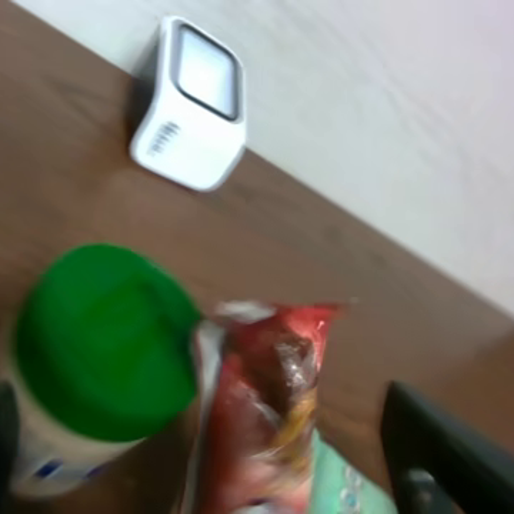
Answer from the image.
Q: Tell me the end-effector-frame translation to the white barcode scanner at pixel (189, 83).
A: Left: 0.8cm, then up: 4.1cm, then forward: 33.4cm
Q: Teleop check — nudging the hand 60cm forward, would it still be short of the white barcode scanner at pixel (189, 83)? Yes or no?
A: No
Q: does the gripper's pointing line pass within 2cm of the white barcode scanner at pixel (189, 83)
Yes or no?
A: No
